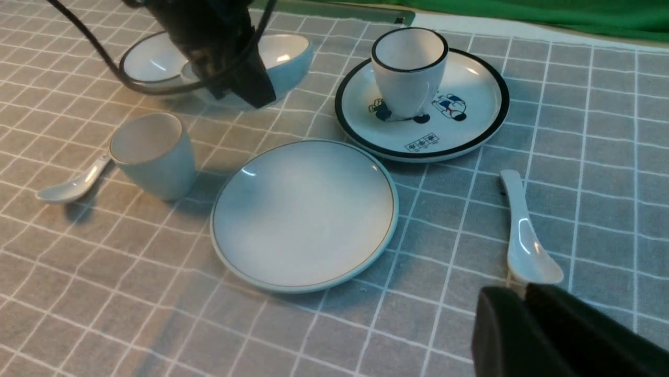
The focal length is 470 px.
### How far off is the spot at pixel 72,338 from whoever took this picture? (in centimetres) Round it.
42cm.

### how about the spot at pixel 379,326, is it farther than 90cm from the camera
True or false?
False.

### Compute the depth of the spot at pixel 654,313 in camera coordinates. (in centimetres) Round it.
38cm.

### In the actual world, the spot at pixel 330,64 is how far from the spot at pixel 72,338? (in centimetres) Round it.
42cm.

